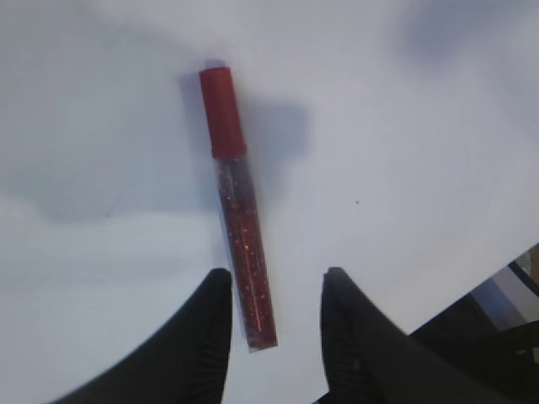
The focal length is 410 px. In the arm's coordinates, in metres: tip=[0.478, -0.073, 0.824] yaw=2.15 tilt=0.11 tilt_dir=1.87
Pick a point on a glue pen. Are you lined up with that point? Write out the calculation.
Glue pen: at (238, 215)
Where the gripper would land: (262, 213)
Error right in the picture: about -0.010 m
Error up in the picture: about 0.001 m
Picture right, in the arm's axes = (cos(yaw), sin(yaw)) = (cos(2.15), sin(2.15)) = (-0.547, 0.837)
Picture up, in the arm's axes = (-sin(yaw), cos(yaw)) = (-0.837, -0.547)
Move = error right * picture right + error up * picture up = -0.010 * (-0.547, 0.837) + 0.001 * (-0.837, -0.547) = (0.005, -0.009) m
Goal = tip + move = (0.478, -0.073) + (0.005, -0.009) = (0.483, -0.082) m
Distance to move = sqrt(0.005^2 + (-0.009)^2) = 0.010 m
Lined up (within 0.02 m)? 0.010 < 0.02, so yes
